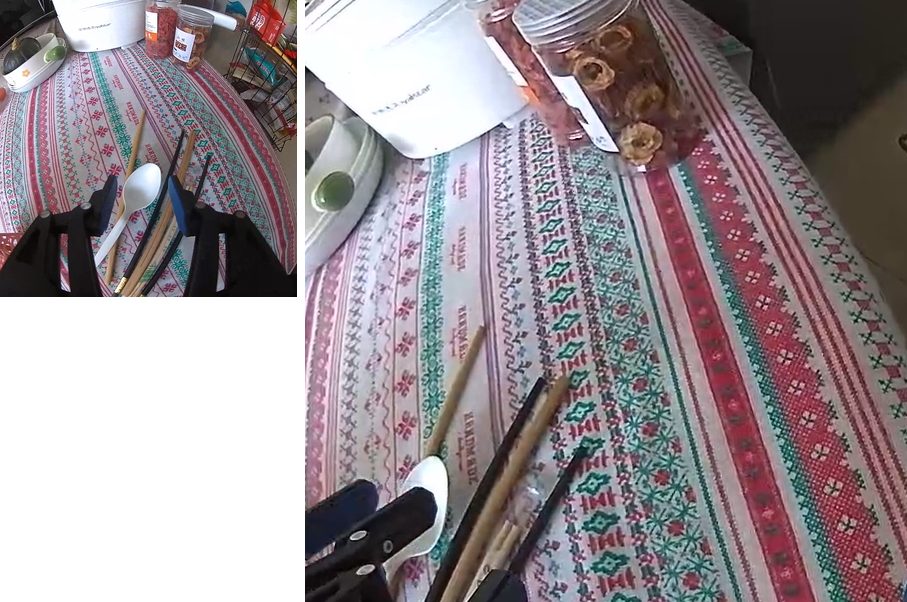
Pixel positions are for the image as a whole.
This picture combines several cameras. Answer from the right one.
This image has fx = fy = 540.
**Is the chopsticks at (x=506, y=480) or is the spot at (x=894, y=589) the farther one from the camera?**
chopsticks at (x=506, y=480)

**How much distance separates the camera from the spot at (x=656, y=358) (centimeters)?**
24.2

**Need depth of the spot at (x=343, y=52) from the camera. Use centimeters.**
32.2

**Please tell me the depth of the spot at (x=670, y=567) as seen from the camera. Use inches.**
7.4

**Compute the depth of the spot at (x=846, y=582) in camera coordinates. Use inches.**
5.9

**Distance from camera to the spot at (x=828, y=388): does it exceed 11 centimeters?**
yes

